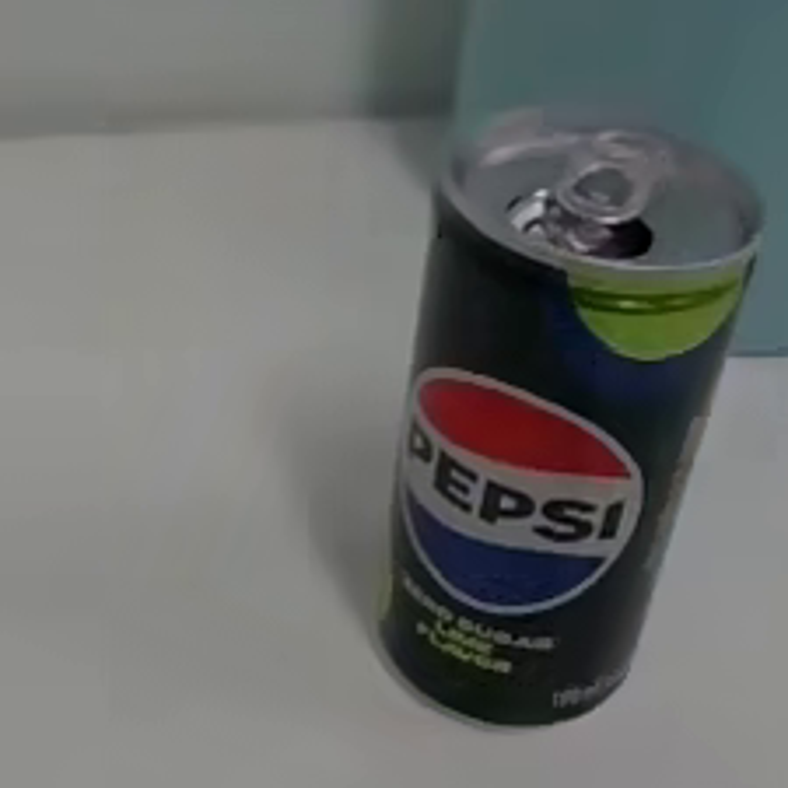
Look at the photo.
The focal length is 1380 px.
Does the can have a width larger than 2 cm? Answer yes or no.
yes
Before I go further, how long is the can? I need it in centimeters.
11.0
